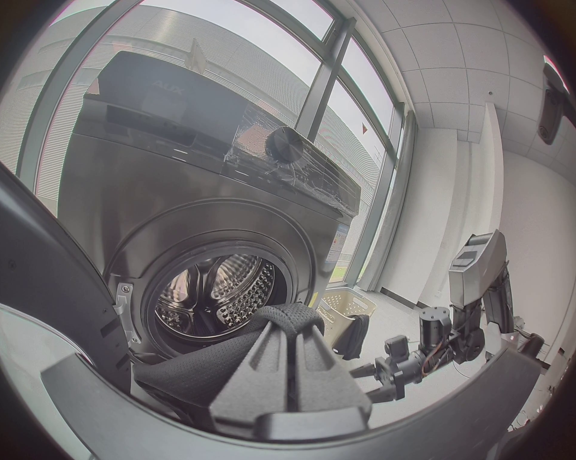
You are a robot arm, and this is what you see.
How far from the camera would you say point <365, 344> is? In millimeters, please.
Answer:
I'd say 895 mm.
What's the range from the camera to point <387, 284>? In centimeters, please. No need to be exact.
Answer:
Roughly 199 cm from the viewpoint.
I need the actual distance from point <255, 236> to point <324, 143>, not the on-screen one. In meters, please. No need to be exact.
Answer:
approx 1.11 m
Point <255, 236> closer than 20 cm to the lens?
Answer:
No.
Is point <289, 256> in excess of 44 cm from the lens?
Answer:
No.
